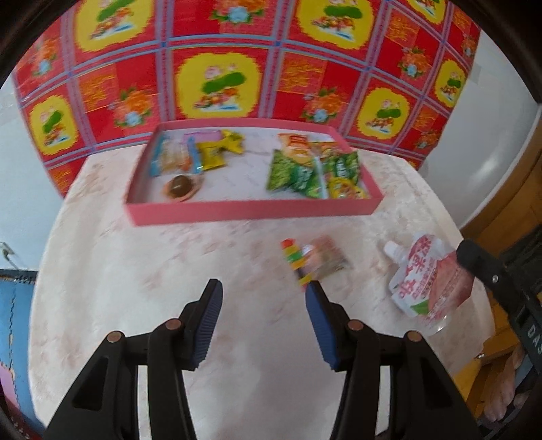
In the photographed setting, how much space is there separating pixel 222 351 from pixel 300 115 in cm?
32.9

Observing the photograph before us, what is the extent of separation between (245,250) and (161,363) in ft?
0.45

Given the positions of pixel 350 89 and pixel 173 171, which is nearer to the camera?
pixel 173 171

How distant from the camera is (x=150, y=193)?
207 mm

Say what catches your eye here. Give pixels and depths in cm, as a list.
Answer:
- pink tray (251,208): 19.1 cm
- brown round sweet (180,186): 20.3 cm
- jelly pouch (423,278): 13.0 cm

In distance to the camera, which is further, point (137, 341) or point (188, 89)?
point (188, 89)

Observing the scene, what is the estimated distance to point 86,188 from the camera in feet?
0.65

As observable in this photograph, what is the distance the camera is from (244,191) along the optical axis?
0.747 ft

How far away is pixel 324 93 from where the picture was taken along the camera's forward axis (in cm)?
26.1

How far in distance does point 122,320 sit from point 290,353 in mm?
137

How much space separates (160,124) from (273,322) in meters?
0.29

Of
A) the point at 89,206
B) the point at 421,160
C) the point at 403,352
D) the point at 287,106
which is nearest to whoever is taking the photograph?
the point at 403,352

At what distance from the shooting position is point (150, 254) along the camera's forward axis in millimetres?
168

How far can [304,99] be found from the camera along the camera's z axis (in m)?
0.27

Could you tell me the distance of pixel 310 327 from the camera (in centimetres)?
15.2

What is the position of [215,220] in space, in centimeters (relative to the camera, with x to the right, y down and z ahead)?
(-4.5, -1.0, 19.7)

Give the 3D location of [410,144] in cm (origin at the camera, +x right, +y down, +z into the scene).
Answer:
(33.8, -19.8, 35.5)

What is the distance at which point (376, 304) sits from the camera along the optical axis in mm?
169
